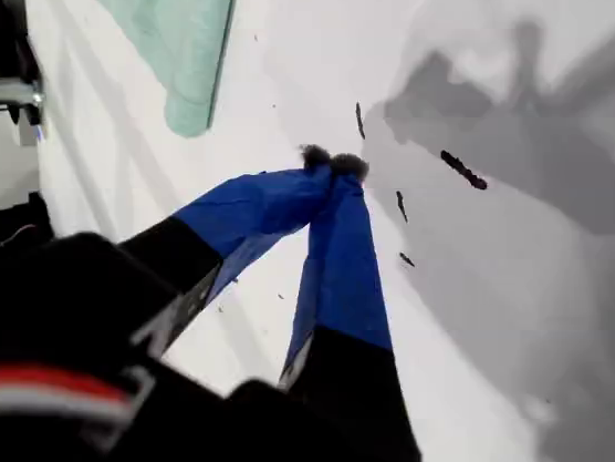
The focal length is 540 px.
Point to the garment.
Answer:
(172, 14)

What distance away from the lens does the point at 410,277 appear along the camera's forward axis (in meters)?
0.154

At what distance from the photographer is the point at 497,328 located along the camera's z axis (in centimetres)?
13.4

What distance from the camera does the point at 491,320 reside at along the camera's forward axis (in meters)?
0.135

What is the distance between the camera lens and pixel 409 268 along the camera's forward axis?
6.02 inches

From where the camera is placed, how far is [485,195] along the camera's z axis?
124 mm

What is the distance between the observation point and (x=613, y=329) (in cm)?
10.9
